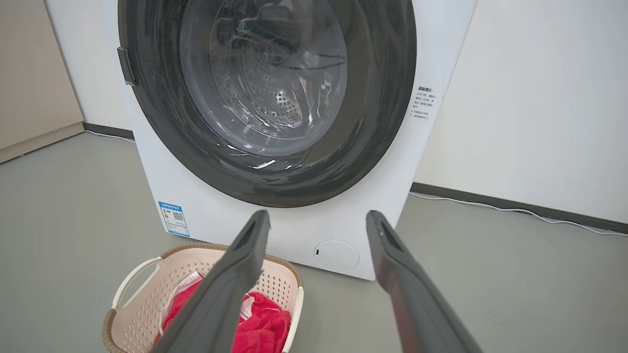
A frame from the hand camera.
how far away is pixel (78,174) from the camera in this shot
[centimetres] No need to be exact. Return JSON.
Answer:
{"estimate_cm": 95}
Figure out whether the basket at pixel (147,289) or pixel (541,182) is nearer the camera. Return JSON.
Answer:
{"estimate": "basket at pixel (147,289)"}
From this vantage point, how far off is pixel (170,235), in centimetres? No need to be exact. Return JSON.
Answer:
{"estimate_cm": 70}
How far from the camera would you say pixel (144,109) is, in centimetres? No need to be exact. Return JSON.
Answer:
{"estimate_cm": 45}
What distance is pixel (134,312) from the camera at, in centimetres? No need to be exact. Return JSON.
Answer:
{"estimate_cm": 41}
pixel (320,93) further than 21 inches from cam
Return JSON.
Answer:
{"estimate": false}
